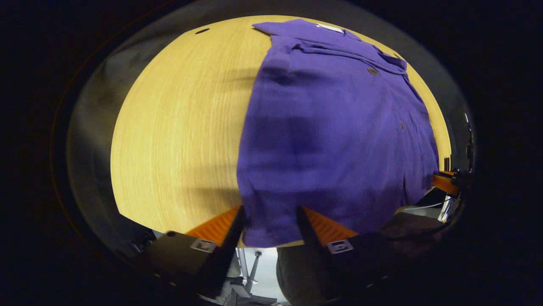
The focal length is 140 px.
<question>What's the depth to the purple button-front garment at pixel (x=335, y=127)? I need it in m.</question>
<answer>about 0.140 m</answer>
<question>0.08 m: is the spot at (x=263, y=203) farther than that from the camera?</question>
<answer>yes</answer>
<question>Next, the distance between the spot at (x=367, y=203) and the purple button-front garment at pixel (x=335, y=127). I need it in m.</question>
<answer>about 0.115 m</answer>
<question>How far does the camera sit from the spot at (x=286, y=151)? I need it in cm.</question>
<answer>about 13.8 cm</answer>
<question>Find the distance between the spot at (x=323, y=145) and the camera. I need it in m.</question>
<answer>about 0.139 m</answer>
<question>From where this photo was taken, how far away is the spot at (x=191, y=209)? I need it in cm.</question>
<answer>about 13.8 cm</answer>
